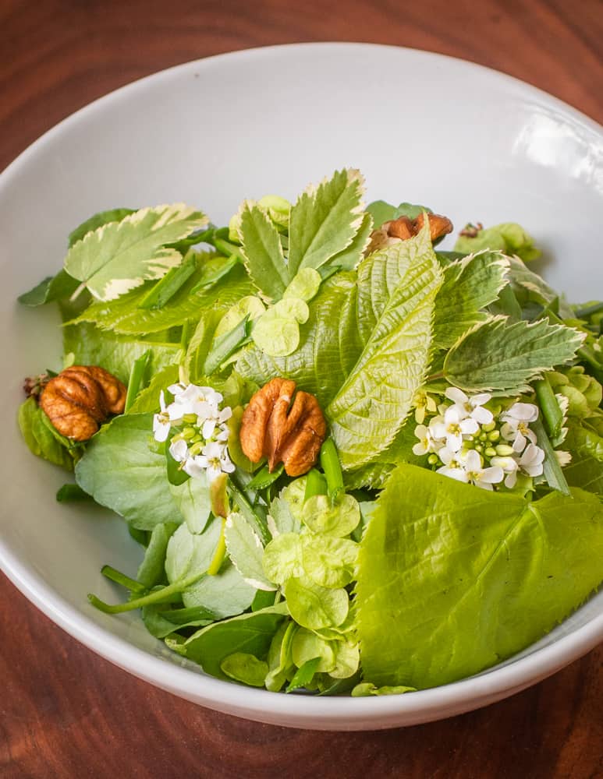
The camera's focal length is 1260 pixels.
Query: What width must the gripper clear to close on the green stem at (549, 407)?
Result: 0.5 centimetres
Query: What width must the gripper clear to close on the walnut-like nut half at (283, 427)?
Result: 2.4 centimetres
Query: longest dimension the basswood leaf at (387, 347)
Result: 7.2 centimetres
